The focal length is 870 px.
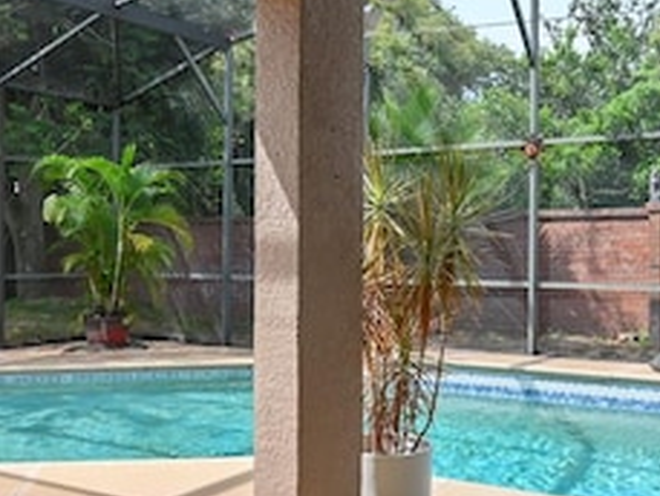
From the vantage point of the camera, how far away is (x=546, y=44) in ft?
44.5

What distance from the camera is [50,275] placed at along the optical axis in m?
11.1

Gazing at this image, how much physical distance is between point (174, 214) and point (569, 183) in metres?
4.62

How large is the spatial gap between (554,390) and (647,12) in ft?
28.9

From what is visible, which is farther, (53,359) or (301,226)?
(53,359)

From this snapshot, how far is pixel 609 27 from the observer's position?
14370 millimetres

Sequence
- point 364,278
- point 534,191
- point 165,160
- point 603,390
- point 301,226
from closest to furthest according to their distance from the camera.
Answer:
point 301,226 < point 364,278 < point 603,390 < point 534,191 < point 165,160

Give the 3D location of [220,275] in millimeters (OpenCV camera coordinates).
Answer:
(-1350, 353, 11232)

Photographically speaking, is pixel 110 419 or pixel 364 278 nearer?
pixel 364 278

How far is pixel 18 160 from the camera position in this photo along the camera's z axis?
10445mm

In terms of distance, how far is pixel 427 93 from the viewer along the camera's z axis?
3.95 meters

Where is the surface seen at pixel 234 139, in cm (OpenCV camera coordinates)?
(-114, -132, 1095)

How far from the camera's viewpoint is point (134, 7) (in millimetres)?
9737

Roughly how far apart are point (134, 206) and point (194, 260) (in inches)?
67.1

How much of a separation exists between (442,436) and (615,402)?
1702mm

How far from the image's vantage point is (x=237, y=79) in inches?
448

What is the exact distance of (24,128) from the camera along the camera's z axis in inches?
440

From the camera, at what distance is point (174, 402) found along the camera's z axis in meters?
8.49

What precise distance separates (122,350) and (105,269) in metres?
0.95

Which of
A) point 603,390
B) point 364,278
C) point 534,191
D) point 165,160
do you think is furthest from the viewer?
point 165,160

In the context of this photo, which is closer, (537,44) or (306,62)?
(306,62)

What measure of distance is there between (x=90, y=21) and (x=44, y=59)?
861 mm

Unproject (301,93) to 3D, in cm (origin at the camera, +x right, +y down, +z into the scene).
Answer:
(-9, -51, 291)
